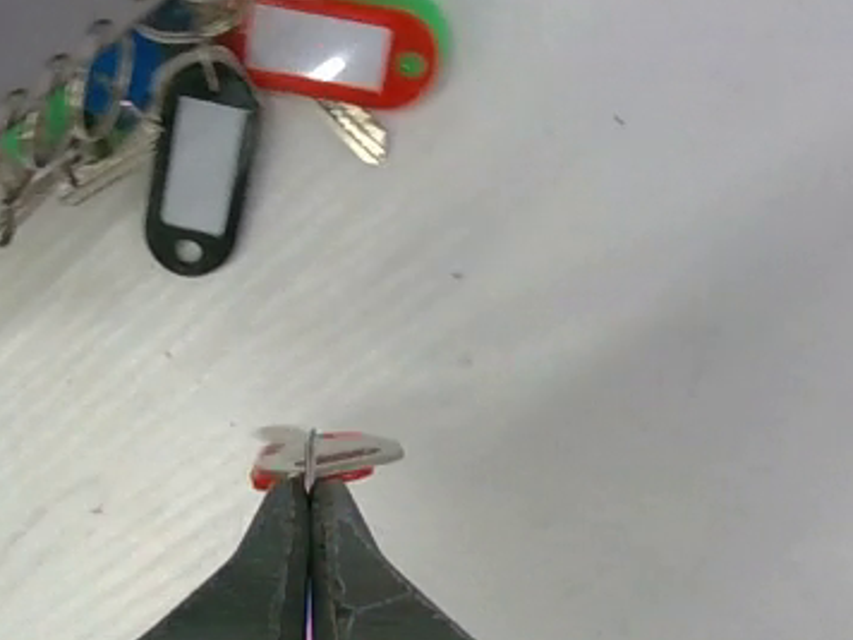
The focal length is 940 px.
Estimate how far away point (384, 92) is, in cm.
20.6
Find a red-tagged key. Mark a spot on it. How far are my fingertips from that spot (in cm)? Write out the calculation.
Where the fingertips would meet: at (312, 497), depth ≈ 14.9 cm
Red-tagged key: at (319, 46), depth ≈ 20.4 cm
Forward = object depth − fingertip depth = 20.4 − 14.9 = 5.5 cm
Right of the fingertips ≈ 0.1 cm
Down from the fingertips ≈ -9.2 cm
Distance = √(forward² + right² + down²) = √(5.5² + 0.1² + (-9.2)²) = 10.7 cm
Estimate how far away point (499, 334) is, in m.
0.223
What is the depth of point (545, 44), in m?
0.208
